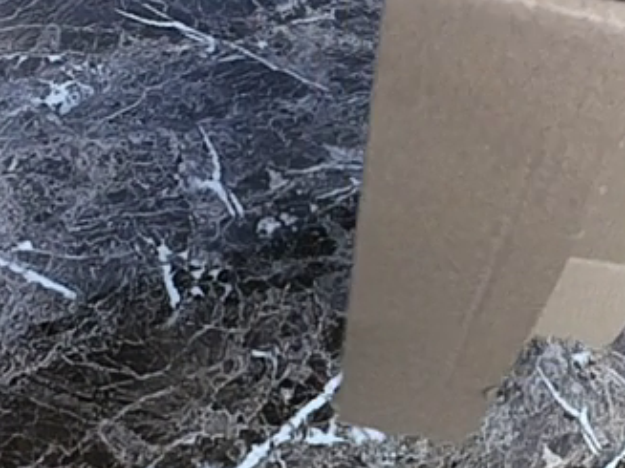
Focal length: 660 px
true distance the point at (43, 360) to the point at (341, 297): 17 centimeters
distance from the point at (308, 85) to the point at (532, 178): 36 centimeters
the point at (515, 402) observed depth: 38 centimeters
